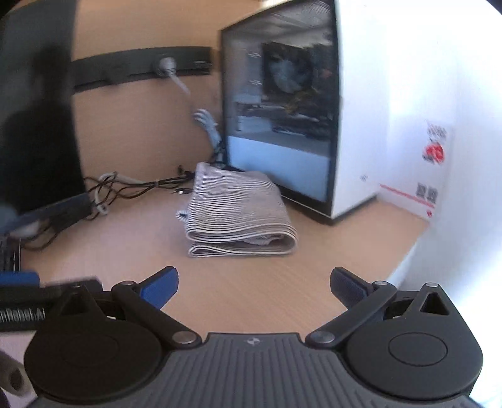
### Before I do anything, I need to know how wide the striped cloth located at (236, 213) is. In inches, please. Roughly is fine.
The striped cloth located at (236, 213): about 6 inches.

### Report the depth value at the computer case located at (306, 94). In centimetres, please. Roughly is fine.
The camera is 39 centimetres from the computer case located at (306, 94).

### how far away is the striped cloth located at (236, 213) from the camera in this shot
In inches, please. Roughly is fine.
Looks like 14 inches.

